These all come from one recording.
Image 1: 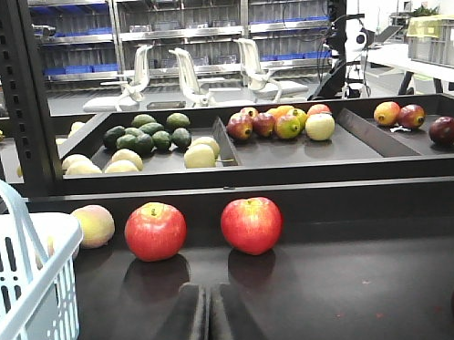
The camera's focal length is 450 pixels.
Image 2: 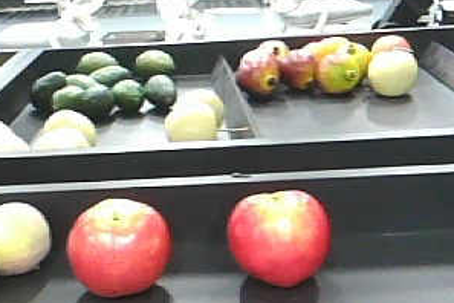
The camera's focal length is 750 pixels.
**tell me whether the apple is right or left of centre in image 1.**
left

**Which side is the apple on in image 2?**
left

